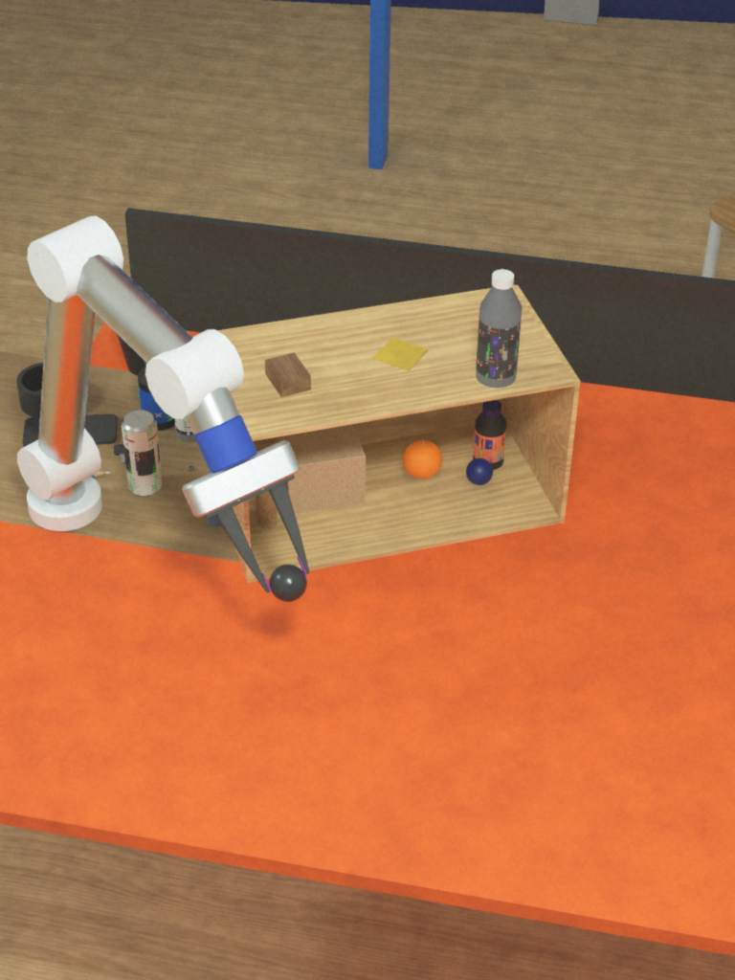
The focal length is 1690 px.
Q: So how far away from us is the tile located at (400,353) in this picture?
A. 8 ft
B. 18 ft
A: A
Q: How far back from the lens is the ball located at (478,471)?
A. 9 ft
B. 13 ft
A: A
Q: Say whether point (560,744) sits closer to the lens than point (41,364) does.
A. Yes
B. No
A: A
